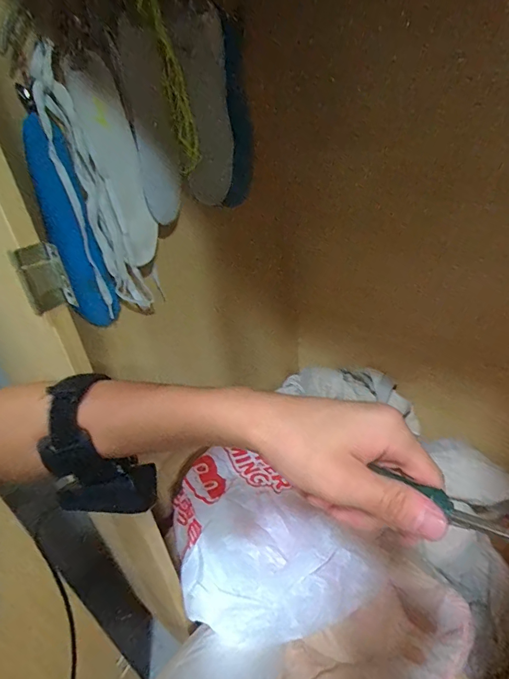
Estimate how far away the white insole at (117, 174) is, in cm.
53.5
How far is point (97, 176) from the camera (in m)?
0.490
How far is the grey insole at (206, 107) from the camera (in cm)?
63.1
